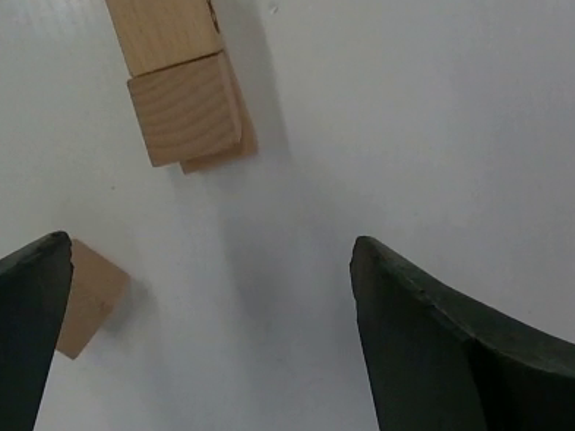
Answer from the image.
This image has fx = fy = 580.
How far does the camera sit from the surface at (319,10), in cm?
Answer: Looks like 21.3 cm.
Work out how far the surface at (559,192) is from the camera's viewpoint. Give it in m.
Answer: Close to 0.240 m.
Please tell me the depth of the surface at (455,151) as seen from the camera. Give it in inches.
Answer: Roughly 9.2 in.
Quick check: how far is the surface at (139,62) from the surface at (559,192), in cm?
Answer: Around 17.2 cm.
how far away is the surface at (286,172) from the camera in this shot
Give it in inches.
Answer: It's roughly 9.2 in from the lens.
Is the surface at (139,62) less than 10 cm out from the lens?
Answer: No
